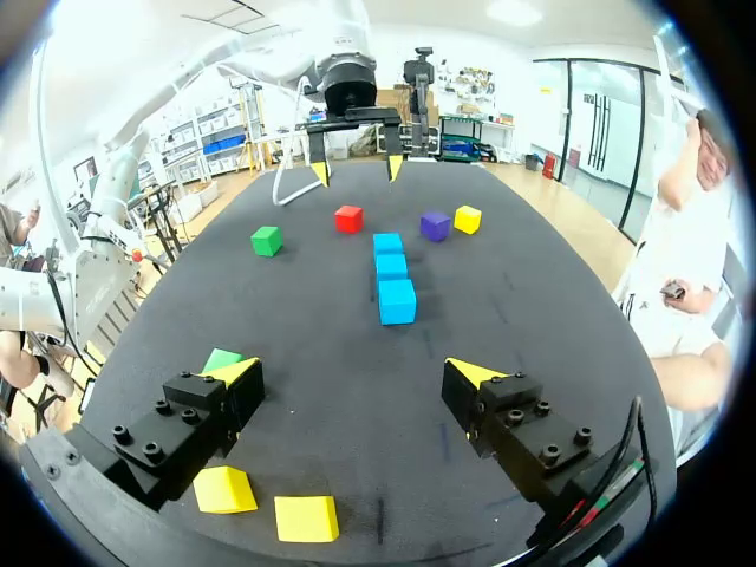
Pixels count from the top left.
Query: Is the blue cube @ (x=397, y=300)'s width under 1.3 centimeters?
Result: no
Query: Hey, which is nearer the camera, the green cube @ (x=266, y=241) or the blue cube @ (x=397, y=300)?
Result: Pretty sure it's the blue cube.
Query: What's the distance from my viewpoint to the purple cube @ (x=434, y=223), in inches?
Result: I'd estimate 12.5 inches.
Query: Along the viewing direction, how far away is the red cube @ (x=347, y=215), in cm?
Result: Looks like 34.5 centimeters.
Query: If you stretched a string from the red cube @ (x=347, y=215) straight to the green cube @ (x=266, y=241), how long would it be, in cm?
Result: Looks like 11.8 centimeters.
